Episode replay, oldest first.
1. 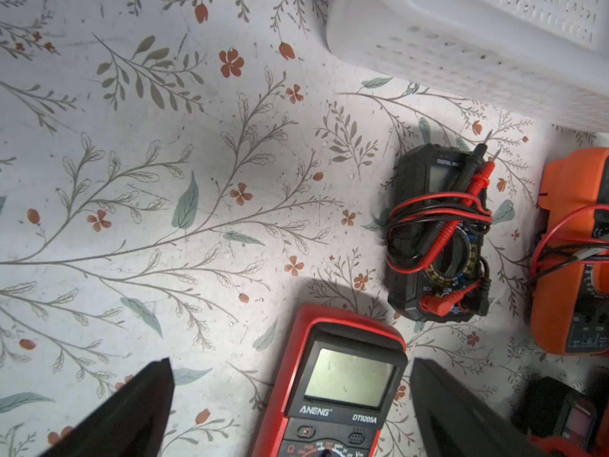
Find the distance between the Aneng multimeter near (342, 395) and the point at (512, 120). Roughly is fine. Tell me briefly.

Best guess: 267 millimetres.

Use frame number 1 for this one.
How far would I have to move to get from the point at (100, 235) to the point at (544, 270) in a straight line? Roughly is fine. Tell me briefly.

Estimated: 362 millimetres.

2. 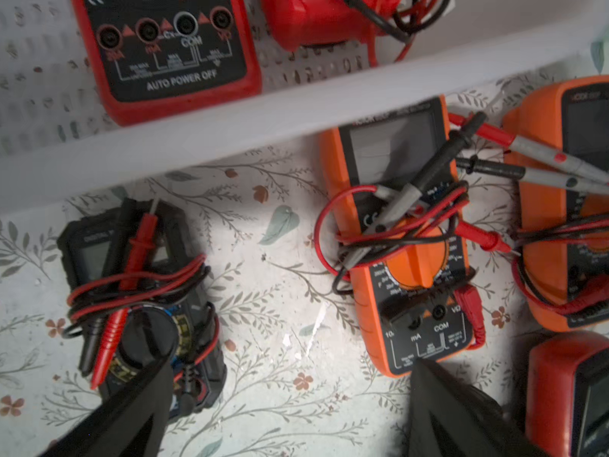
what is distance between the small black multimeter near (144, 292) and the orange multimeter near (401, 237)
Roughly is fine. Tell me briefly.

approx 143 millimetres

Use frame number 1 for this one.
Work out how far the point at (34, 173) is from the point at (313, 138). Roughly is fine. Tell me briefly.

172 millimetres or so.

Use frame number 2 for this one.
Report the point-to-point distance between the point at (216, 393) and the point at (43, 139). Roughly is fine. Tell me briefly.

Around 176 millimetres.

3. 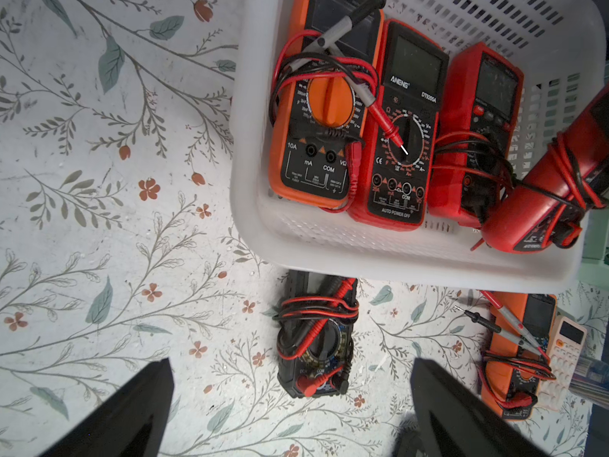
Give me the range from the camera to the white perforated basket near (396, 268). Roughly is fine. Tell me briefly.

176 millimetres, roughly.

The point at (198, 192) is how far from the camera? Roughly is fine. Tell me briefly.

It's about 217 millimetres away.

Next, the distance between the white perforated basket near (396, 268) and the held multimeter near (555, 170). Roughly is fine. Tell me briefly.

Somewhere around 145 millimetres.

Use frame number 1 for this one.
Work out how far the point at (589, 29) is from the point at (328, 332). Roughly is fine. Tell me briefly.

My estimate is 354 millimetres.

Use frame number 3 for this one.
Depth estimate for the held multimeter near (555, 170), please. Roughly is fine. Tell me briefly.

It's roughly 205 millimetres from the lens.

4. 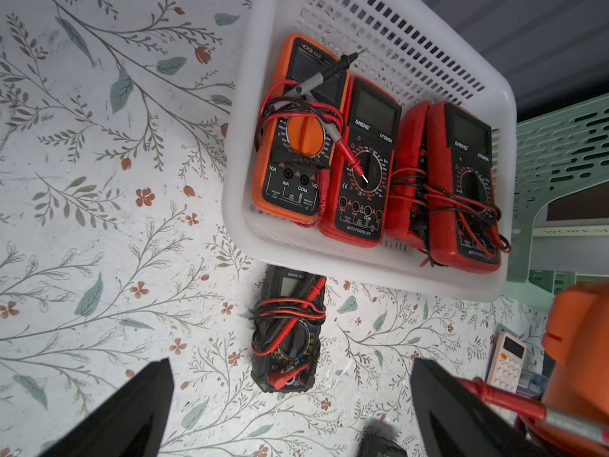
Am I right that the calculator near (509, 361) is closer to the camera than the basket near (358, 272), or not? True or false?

False

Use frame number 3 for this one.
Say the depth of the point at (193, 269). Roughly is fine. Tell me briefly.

Roughly 218 millimetres.

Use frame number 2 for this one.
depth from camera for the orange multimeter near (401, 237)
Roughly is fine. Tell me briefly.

Estimated at 152 millimetres.

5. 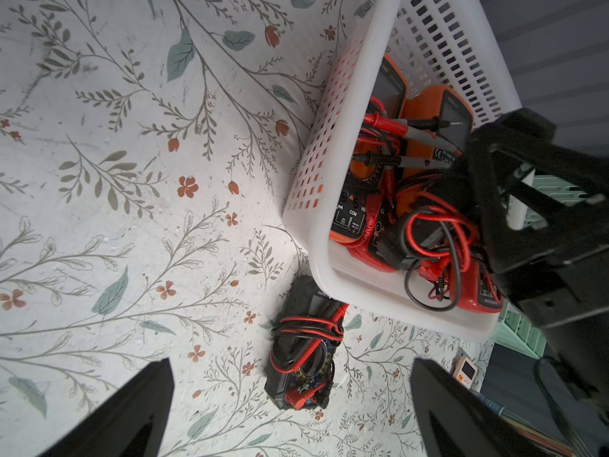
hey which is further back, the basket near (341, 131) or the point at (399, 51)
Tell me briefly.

I think the point at (399, 51).

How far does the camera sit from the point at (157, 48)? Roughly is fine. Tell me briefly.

Roughly 178 millimetres.

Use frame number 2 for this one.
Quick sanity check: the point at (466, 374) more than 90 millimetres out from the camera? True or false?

True

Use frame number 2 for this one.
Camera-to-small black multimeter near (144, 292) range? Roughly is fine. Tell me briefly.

Its depth is about 128 millimetres.

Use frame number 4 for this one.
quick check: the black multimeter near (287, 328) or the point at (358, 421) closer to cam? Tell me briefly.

Looks like the black multimeter near (287, 328).

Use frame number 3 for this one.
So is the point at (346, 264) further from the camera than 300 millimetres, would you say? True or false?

False

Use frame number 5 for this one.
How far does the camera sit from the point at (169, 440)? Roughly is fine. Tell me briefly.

I'd say 213 millimetres.

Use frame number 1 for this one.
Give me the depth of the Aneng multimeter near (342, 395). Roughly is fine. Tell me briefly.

Depth: 181 millimetres.

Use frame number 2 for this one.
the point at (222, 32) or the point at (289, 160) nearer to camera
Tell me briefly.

Looks like the point at (222, 32).

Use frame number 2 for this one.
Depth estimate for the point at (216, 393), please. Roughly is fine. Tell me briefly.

Maybe 145 millimetres.

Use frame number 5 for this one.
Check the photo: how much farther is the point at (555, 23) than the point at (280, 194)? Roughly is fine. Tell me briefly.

Approximately 70 millimetres.

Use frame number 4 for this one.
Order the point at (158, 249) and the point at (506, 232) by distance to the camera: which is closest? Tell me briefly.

That's the point at (158, 249).

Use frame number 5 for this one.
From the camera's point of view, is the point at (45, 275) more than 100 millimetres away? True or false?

True

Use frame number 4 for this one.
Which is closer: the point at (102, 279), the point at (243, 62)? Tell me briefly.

Should be the point at (243, 62).

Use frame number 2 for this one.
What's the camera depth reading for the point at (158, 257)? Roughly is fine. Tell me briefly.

Around 138 millimetres.

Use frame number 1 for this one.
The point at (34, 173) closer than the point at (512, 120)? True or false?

True

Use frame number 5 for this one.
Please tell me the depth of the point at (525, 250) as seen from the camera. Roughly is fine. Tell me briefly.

Maybe 149 millimetres.

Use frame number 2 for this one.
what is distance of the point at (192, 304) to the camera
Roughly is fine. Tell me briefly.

143 millimetres.

